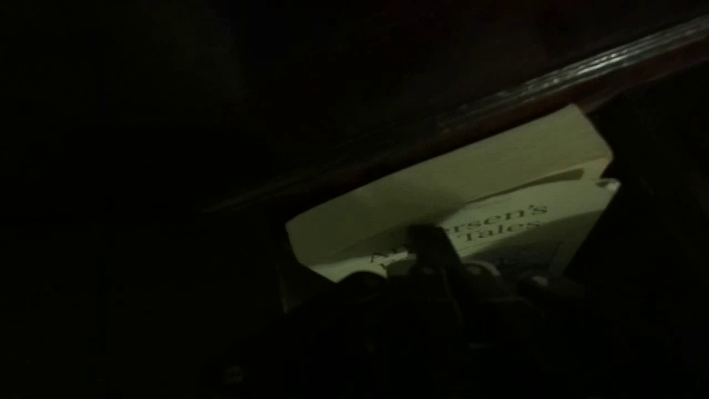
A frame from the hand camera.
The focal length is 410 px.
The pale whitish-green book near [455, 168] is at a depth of 0.149 meters.
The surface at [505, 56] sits 0.130 meters from the camera.
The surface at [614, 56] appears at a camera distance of 0.141 meters.
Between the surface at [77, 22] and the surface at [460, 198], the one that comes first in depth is the surface at [77, 22].
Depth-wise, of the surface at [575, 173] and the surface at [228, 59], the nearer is the surface at [228, 59].
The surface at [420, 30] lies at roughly 0.110 meters from the camera.
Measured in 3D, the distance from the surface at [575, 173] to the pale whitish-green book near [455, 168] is 0.042 meters.
